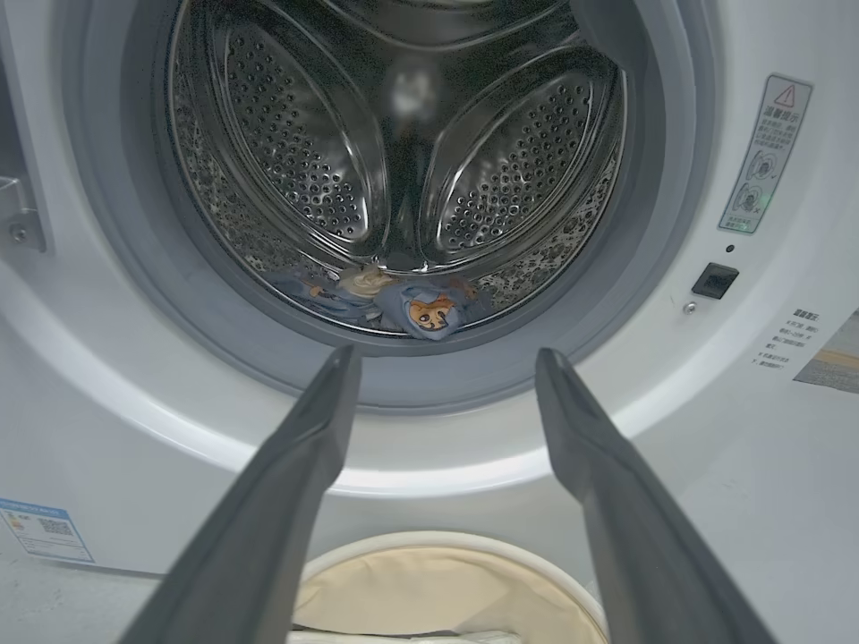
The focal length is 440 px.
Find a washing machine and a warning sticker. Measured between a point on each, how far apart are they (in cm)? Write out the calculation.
Washing machine: pixel (641, 177), depth: about 25.7 cm
Warning sticker: pixel (788, 92), depth: about 21.6 cm
Difference in the image plane: about 6.8 cm
Depth difference = 25.7 - 21.6 = 4.1 cm
Straight-line distance = sqrt(difference in the image plane^2 + depth difference^2) = sqrt(6.8^2 + 4.1^2) = 7.9 cm
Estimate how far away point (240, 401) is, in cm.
32.8
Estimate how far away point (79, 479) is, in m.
0.351
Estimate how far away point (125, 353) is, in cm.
29.3
